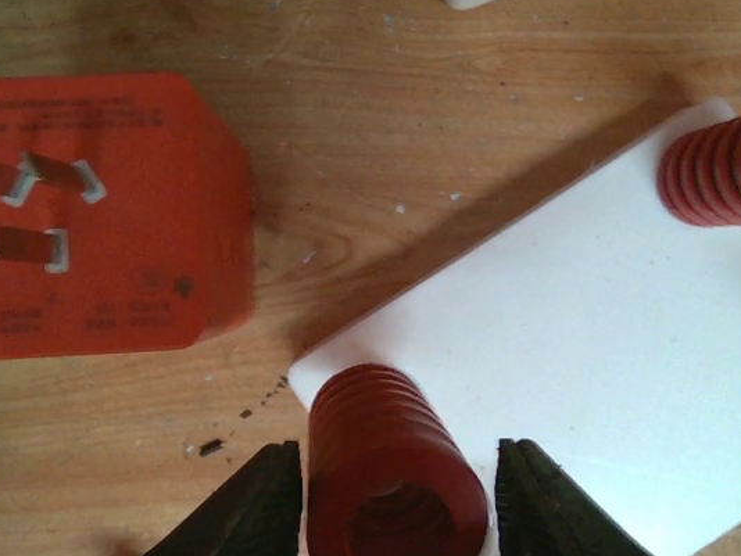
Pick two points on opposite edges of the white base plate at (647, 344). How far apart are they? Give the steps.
Real span ≈ 12.0 cm
Edges: (501, 232), (703, 545)
Apparent span = sqrt((703 - 501)^2 + (545 - 232)^2) = 373 px
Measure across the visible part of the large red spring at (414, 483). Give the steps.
Real span ≈ 2.7 cm
Edges: (310, 483), (479, 483)
Apparent span = 479 - 310 = 169 px
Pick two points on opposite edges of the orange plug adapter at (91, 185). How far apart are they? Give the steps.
Real span ≈ 5.9 cm
Edges: (88, 77), (97, 353)
Apparent span = sqrt((97 - 88)^2 + (353 - 77)^2) = 276 px
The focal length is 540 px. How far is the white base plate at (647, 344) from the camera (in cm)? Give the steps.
Depth = focal length * real span / apparent span = 540 * 12.0 / 373 = 17.4 cm
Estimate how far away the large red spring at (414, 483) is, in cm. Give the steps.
Depth = focal length * real span / apparent span = 540 * 2.7 / 169 = 8.6 cm
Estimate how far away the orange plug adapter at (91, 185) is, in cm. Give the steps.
Depth = focal length * real span / apparent span = 540 * 5.9 / 276 = 11.5 cm
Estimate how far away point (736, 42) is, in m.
0.179
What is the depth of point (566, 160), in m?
0.178
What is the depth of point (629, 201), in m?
0.164
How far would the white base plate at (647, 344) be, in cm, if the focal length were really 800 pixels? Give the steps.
Depth = focal length * real span / apparent span = 800 * 12.0 / 373 = 25.7 cm
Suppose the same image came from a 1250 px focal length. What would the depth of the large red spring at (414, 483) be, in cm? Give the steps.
Depth = focal length * real span / apparent span = 1250 * 2.7 / 169 = 20.0 cm
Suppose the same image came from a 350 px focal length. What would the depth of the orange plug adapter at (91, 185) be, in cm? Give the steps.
Depth = focal length * real span / apparent span = 350 * 5.9 / 276 = 7.5 cm
